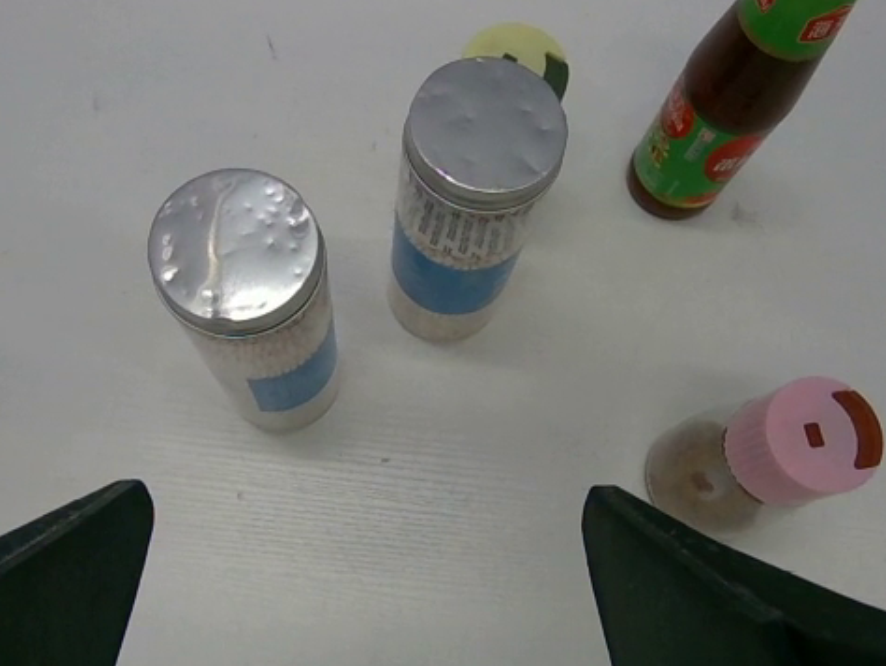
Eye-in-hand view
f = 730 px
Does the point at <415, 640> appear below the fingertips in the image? Yes.
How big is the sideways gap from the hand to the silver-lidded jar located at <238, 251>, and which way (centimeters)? My estimate is 5 cm to the left.
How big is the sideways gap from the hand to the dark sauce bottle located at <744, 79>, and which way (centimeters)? My estimate is 16 cm to the right.
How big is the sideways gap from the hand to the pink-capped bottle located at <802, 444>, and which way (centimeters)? My estimate is 16 cm to the right.
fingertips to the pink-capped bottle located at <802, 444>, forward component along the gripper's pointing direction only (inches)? Around 3 in to go.
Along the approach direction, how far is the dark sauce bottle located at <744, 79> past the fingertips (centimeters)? Looks like 23 cm.
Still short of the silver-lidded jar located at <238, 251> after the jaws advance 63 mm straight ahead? Yes
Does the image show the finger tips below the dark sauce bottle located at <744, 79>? Yes.
